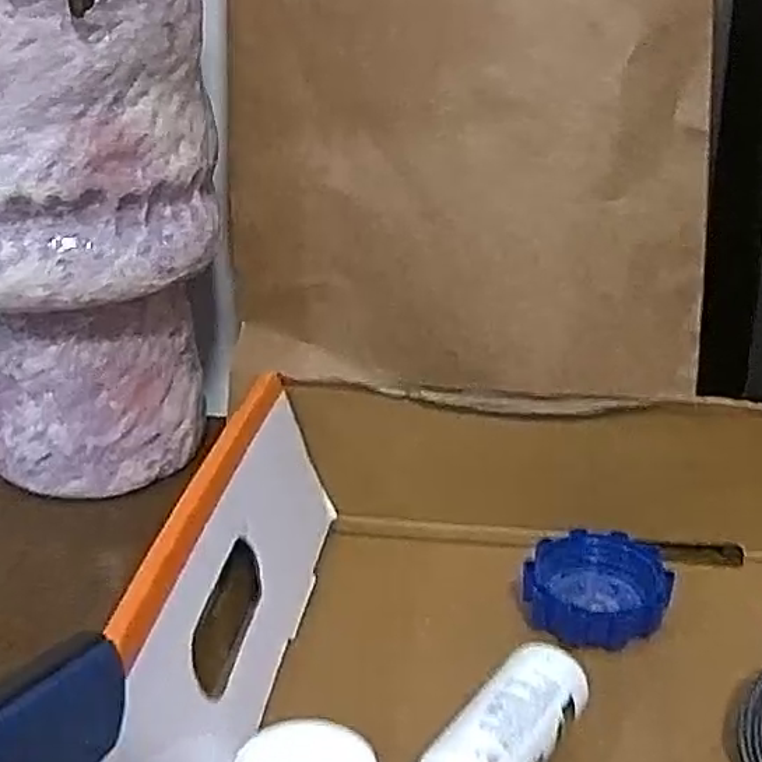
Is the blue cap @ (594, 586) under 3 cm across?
no

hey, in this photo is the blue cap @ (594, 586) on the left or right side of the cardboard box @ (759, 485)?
left

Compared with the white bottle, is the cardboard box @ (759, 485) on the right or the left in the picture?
right

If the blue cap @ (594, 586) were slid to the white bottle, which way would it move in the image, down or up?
down

